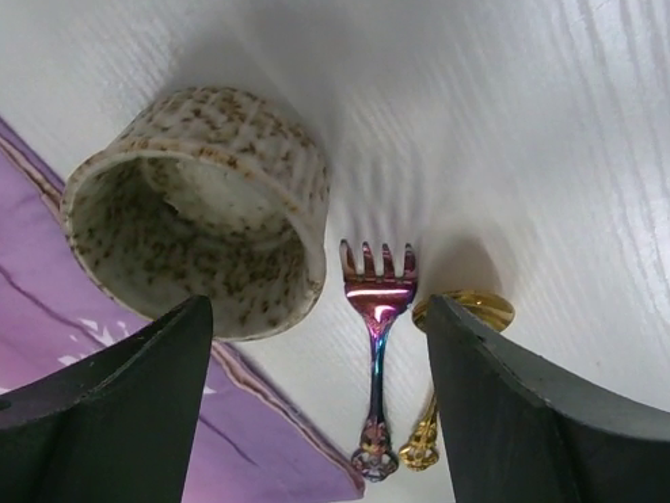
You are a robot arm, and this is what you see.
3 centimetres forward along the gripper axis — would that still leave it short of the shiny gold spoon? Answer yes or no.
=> No
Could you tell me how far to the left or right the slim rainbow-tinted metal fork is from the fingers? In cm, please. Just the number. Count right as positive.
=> +2.2
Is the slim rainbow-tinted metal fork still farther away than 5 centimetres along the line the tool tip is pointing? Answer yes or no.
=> No
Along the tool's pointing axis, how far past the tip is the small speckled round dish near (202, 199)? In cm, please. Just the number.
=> 4.0
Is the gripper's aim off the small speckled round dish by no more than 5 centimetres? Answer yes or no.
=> Yes
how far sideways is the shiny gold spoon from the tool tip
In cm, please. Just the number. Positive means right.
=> +5.6
